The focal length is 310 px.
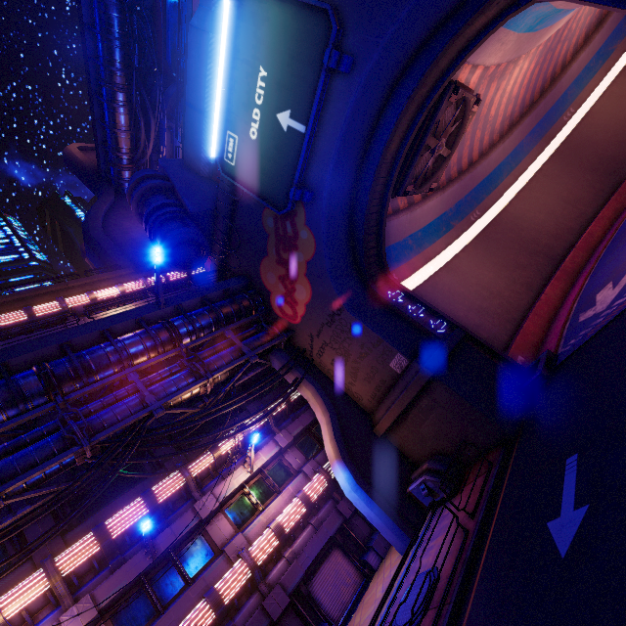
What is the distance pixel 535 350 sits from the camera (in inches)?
694

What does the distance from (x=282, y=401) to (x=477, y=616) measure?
1042cm

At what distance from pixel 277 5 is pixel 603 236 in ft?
94.6

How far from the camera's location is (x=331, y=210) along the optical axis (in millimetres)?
14969

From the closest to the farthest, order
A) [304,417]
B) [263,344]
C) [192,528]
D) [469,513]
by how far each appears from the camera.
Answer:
[469,513] < [192,528] < [263,344] < [304,417]

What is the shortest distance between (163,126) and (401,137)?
32915mm

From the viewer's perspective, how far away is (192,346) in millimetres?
15703

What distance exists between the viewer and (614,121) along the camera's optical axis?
29.9 meters

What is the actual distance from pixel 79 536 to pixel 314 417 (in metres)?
11.9

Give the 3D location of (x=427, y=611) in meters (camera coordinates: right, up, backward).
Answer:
(3.00, -7.81, -8.18)

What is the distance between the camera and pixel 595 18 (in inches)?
1111

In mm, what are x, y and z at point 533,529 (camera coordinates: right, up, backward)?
(5084, -4994, -7215)

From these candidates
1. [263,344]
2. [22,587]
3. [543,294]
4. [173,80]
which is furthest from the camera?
[173,80]

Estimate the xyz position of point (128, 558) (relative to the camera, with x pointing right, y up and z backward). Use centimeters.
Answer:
(-733, -974, -1244)

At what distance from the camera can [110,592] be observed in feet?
37.4

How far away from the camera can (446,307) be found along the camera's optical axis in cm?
1961

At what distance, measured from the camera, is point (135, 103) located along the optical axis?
35.2 metres

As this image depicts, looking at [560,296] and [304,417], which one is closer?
[304,417]

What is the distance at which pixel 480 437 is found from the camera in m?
12.7

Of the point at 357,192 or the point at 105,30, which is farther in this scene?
the point at 105,30

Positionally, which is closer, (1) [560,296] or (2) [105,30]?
(1) [560,296]

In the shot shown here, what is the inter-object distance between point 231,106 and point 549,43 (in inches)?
1017

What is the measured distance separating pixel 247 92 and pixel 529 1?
37.0 ft
